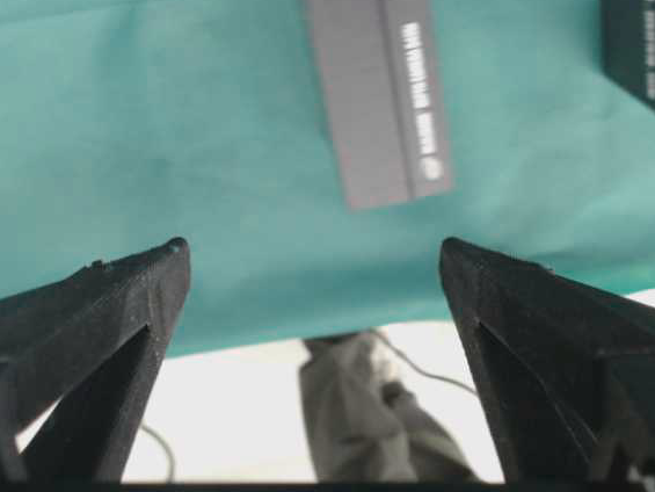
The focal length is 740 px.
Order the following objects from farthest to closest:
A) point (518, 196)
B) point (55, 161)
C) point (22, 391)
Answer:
point (518, 196) > point (55, 161) > point (22, 391)

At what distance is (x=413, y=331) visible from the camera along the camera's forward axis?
491mm

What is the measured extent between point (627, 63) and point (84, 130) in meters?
0.30

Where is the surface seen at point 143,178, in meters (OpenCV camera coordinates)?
(-0.107, -0.040, 0.426)

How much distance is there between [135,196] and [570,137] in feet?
0.87

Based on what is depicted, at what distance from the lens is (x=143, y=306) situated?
0.14 meters

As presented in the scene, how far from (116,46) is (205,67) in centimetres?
4.8

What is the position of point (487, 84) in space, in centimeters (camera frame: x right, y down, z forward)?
(9.3, -9.4, 43.0)

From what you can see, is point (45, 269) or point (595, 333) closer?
point (595, 333)

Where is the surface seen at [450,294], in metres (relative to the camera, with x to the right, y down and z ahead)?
(0.026, 0.010, 0.159)

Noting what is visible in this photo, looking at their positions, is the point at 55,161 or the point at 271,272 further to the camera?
the point at 271,272

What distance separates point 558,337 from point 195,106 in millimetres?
336

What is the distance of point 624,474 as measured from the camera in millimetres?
89

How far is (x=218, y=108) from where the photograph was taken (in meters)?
0.41

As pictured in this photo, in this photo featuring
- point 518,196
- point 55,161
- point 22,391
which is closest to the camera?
point 22,391

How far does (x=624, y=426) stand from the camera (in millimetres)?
89

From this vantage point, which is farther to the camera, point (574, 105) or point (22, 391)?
point (574, 105)

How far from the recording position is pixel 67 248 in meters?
0.44

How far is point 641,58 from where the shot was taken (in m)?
0.37

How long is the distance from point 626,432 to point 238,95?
35.0 centimetres

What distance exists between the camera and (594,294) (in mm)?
121

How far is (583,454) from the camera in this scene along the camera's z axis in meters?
0.12

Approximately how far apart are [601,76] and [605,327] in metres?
0.37
